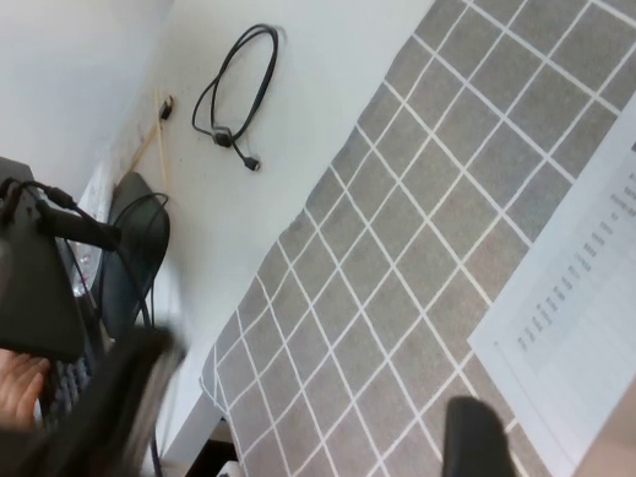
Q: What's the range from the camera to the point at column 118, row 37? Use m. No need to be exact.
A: 1.20 m.
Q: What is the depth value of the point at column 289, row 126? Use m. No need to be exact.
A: 0.66 m.
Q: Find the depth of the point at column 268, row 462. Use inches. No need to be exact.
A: 21 in.
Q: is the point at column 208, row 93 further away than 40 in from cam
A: No.
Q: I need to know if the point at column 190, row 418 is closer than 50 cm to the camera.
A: No.
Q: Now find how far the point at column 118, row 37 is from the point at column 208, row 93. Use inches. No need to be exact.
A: 17 in.
